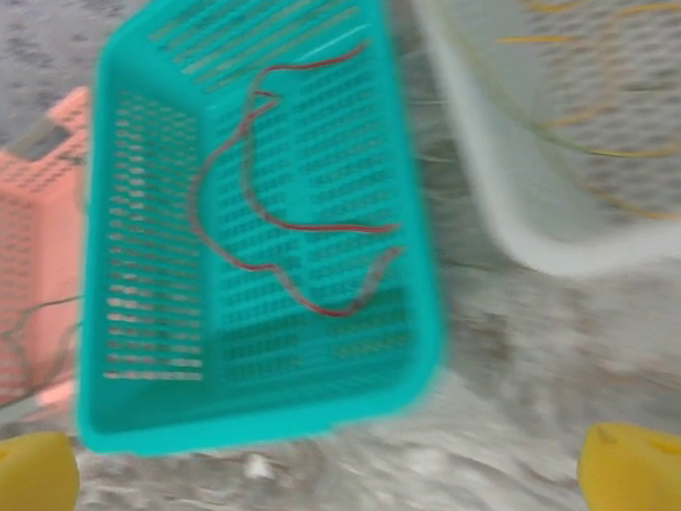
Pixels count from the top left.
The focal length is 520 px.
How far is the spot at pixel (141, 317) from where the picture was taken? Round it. ~0.39 m
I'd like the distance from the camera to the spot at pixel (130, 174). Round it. ~0.42 m
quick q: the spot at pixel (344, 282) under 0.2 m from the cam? no
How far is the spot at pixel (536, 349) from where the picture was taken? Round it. ~0.31 m
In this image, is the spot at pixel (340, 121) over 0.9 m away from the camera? no
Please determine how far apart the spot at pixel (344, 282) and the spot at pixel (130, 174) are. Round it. ~0.20 m
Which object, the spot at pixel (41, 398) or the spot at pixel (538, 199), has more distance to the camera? the spot at pixel (41, 398)
